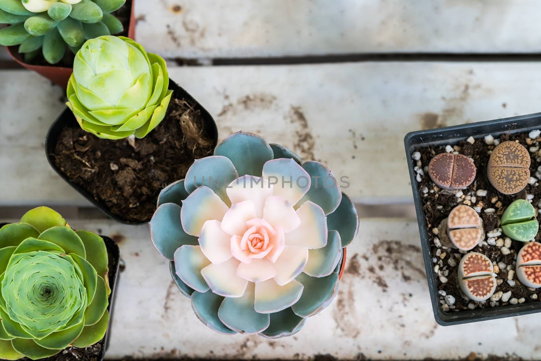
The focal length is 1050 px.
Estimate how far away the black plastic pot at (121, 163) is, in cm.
52.1
